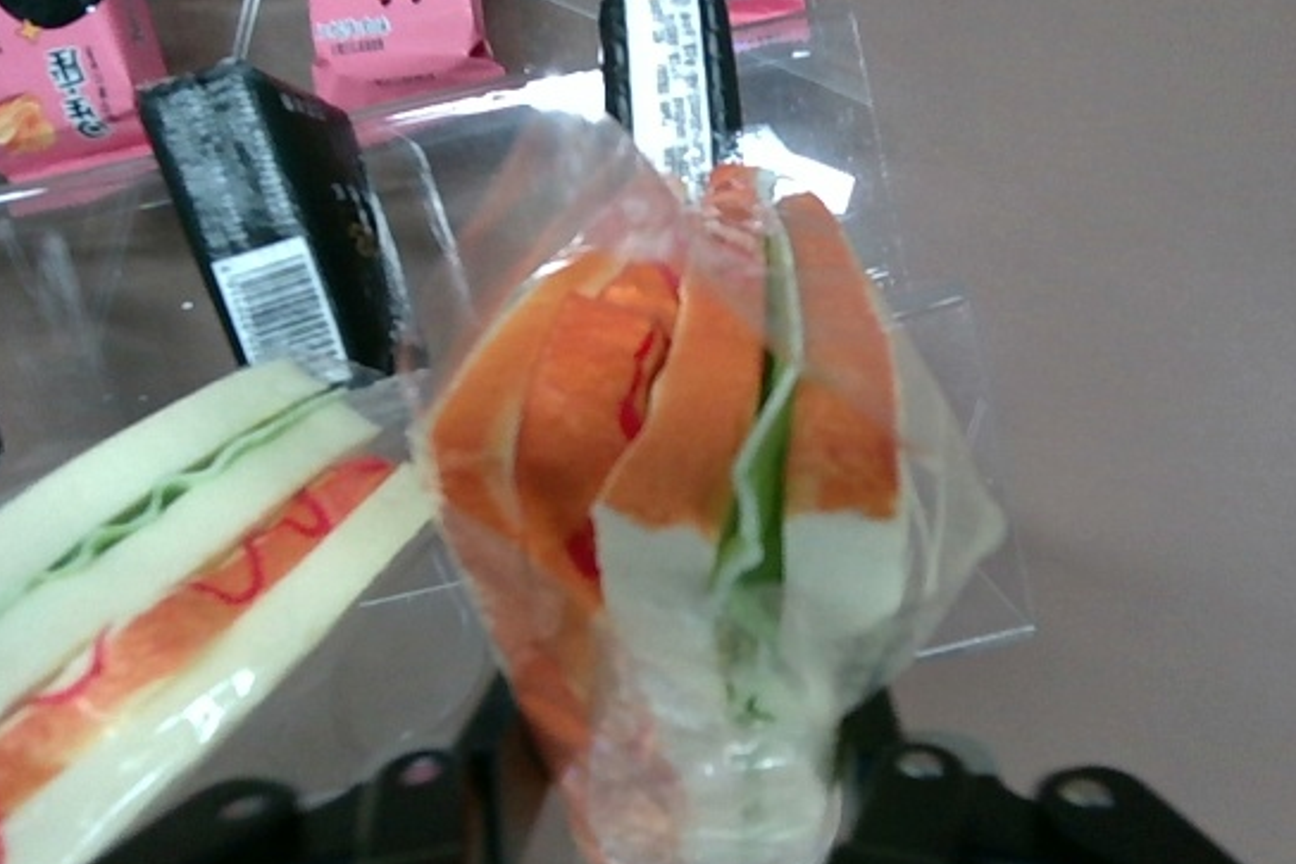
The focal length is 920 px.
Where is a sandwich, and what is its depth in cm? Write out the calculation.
Pixel: (179, 562)
Edge pixels: (17, 498), (230, 729)
Size in the image = sqrt((230 - 17)**2 + (729 - 498)**2) = 314 px
Actual size ~ 5.2 cm
Distance = focal length * actual size / size in the image = 920 * 5.2 / 314 = 15.2 cm
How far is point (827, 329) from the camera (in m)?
0.110
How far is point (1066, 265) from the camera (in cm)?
34.2
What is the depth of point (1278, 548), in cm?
35.2
